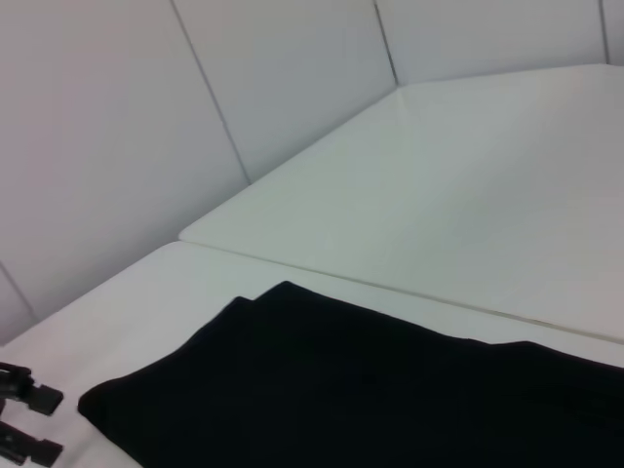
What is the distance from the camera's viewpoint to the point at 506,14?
3.178 ft

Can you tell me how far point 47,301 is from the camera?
848mm

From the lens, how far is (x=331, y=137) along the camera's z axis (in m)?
1.07

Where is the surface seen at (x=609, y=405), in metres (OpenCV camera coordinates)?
(0.177, 0.103, 0.362)

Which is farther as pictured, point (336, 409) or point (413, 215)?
point (413, 215)

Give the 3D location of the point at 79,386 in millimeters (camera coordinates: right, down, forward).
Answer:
(-241, 153, 603)

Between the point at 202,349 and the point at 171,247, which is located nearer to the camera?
the point at 202,349

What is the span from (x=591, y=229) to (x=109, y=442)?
18.09 inches

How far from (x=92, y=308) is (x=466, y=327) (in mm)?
502

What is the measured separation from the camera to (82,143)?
0.84 meters

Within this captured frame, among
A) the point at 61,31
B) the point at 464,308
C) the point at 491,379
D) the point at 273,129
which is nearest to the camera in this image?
the point at 491,379

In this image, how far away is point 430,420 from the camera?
40.0cm

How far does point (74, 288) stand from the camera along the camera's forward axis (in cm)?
86.8

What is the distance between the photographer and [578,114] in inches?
30.56

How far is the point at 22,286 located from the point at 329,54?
0.64 m

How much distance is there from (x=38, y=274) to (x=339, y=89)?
0.61 metres

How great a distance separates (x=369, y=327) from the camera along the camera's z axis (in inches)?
20.31

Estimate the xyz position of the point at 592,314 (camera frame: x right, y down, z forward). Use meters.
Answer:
(0.203, 0.059, 0.441)

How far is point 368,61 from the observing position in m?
1.14

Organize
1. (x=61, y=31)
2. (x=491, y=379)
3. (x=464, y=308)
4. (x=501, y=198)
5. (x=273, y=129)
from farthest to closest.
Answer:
(x=273, y=129)
(x=61, y=31)
(x=501, y=198)
(x=464, y=308)
(x=491, y=379)

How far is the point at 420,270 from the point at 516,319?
126mm

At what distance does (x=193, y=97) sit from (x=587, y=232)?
2.040 ft

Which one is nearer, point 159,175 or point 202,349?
point 202,349
